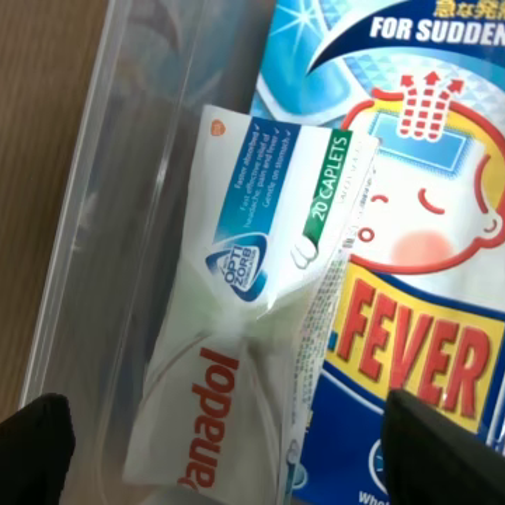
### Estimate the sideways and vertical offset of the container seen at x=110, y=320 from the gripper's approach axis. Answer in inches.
left 1.9 in, then down 2.0 in

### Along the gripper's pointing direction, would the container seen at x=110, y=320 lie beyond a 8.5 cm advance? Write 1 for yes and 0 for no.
1

